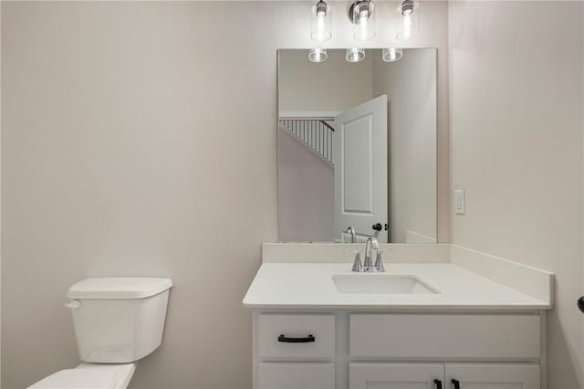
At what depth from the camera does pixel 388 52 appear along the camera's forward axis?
1.72 metres

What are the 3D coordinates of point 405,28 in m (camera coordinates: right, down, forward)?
(0.54, -0.79, 1.67)

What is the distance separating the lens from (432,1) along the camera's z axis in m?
1.76

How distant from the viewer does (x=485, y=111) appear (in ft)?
4.52

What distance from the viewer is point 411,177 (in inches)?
68.0

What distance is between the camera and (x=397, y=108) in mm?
1722

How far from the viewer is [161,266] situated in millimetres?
1750

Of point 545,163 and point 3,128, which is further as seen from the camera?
point 3,128

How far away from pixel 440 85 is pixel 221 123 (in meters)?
1.11

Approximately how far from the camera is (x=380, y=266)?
1.54 meters

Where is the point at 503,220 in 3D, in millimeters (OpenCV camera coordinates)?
(763, 94, 1268)

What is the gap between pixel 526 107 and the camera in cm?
114

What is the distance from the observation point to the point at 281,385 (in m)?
1.07

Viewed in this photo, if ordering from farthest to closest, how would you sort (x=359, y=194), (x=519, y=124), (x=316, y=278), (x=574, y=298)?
(x=359, y=194)
(x=316, y=278)
(x=519, y=124)
(x=574, y=298)

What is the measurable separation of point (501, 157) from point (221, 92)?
49.8 inches

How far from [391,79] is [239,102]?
755mm

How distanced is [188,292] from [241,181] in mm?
617

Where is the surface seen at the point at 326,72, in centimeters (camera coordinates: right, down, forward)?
(17, -60, 173)

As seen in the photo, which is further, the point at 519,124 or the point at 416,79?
the point at 416,79

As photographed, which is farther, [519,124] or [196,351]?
[196,351]

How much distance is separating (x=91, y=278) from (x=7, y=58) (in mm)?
1175

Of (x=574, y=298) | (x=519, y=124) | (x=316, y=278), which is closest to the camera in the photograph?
(x=574, y=298)

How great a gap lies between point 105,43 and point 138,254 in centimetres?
106
